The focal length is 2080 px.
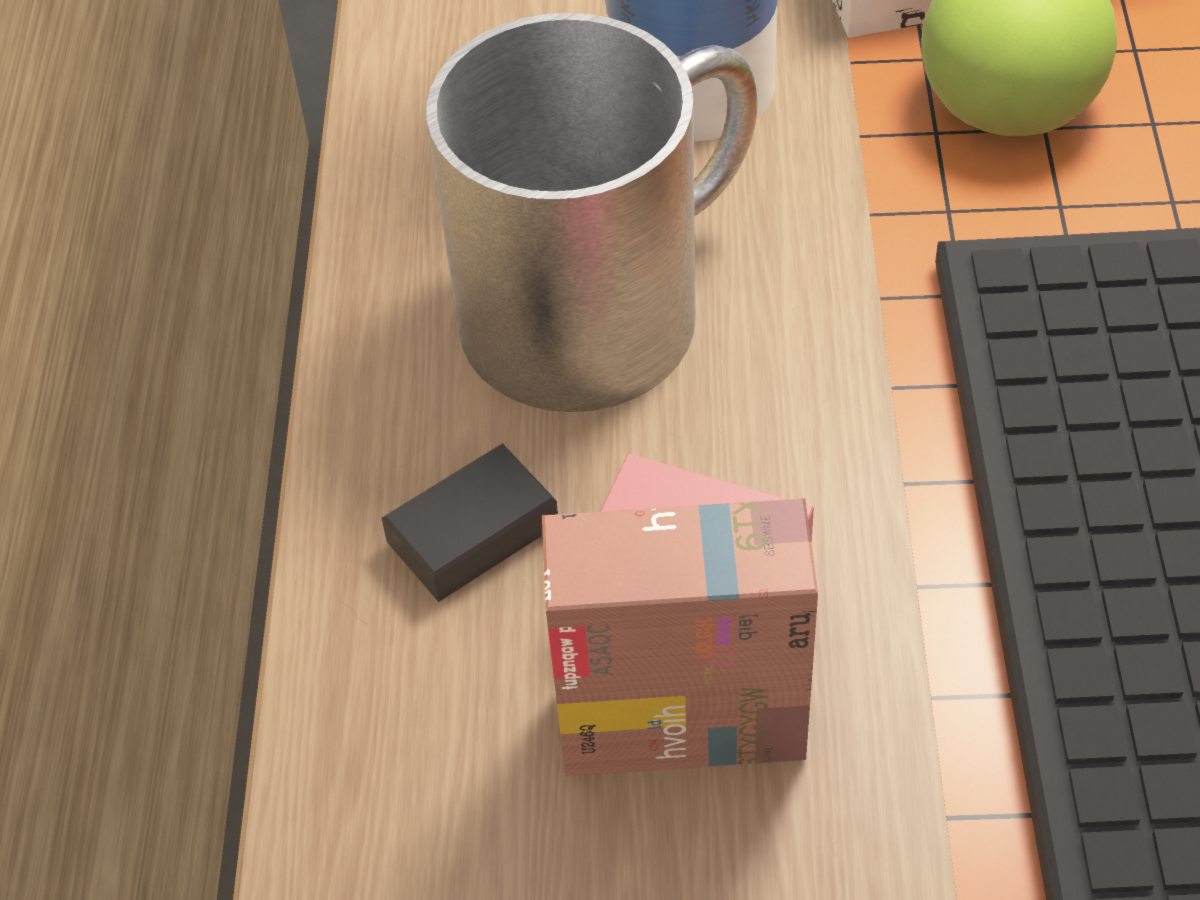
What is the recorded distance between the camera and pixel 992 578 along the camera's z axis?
0.61m

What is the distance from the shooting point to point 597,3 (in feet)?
2.57

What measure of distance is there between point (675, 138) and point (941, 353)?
0.13 meters

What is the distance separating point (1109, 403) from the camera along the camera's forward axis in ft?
2.09

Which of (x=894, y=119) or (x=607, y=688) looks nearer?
(x=607, y=688)

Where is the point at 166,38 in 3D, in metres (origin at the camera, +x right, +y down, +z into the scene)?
(-0.311, -0.295, 1.491)

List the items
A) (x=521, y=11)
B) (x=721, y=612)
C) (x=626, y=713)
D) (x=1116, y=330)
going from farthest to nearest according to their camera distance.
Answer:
1. (x=521, y=11)
2. (x=1116, y=330)
3. (x=626, y=713)
4. (x=721, y=612)

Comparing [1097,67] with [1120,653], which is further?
[1097,67]

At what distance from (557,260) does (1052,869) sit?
0.22 m

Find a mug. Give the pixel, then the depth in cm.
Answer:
(586,255), 60.9 cm

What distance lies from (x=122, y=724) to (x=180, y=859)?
0.603ft

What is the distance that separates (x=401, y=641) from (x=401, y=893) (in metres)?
0.08

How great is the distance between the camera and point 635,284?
0.63 metres

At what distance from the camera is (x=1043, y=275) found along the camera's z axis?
670mm

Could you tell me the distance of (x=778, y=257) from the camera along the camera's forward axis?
70.3 cm

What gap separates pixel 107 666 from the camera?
51.05 inches

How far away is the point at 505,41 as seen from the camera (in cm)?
63.6

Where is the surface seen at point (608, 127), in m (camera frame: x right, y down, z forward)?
(0.003, -0.103, 0.667)
